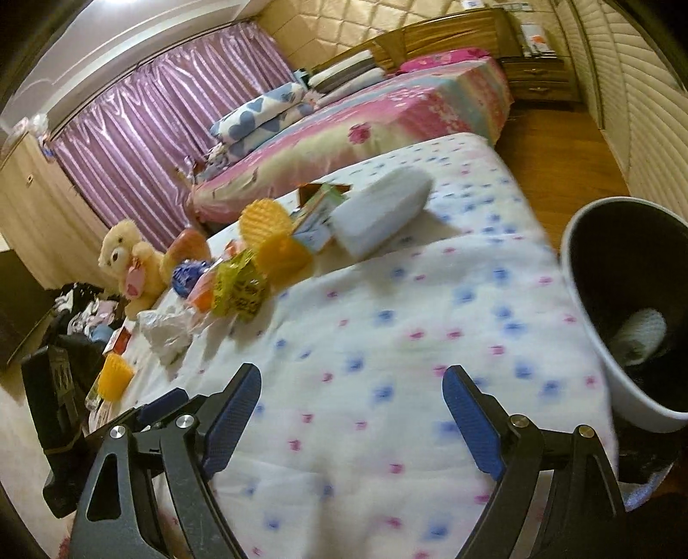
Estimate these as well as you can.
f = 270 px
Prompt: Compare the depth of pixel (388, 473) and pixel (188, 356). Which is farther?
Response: pixel (188, 356)

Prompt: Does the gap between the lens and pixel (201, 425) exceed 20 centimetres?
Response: no

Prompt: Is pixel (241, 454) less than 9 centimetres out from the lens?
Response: no

